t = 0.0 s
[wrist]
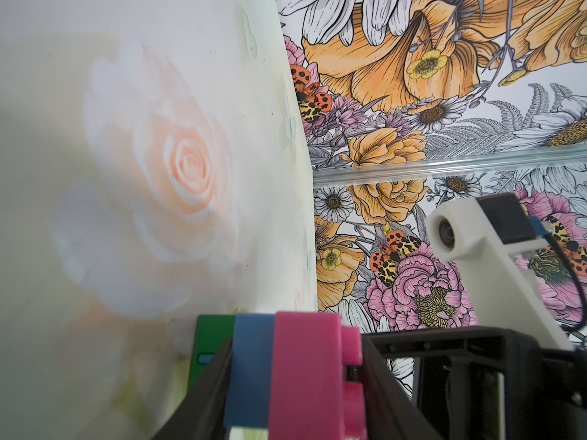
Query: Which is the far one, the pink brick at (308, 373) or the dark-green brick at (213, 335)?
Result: the dark-green brick
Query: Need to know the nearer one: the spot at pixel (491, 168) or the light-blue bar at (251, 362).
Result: the light-blue bar at (251, 362)
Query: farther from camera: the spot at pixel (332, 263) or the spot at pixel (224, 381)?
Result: the spot at pixel (332, 263)
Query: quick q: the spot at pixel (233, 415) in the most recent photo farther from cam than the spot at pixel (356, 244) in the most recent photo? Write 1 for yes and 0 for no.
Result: 0
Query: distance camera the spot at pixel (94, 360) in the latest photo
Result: roughly 2.4 inches
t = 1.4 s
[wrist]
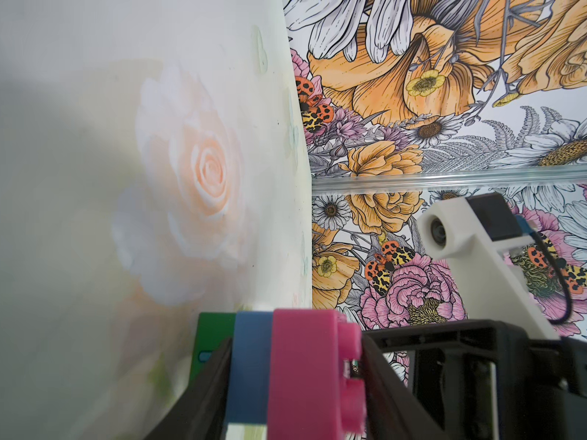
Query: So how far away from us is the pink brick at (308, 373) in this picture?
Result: roughly 2.9 inches
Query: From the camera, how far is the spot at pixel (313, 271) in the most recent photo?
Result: roughly 28.7 inches
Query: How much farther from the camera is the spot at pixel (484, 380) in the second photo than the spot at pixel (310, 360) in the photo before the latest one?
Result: 1.7 inches
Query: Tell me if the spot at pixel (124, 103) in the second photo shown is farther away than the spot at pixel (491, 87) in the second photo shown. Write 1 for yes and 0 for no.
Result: 0
